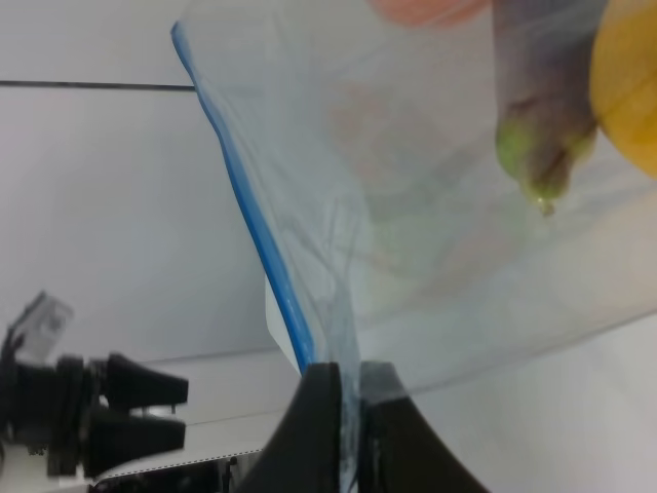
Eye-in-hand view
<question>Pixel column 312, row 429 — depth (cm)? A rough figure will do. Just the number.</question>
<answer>9</answer>
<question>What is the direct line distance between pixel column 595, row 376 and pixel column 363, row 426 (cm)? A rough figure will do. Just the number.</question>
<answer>24</answer>
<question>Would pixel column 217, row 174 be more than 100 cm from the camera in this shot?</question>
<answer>No</answer>
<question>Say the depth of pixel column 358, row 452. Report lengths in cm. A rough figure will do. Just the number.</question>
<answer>10</answer>
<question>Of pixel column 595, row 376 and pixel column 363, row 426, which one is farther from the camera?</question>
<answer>pixel column 595, row 376</answer>
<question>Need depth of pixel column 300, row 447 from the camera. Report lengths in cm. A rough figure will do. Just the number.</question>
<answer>9</answer>
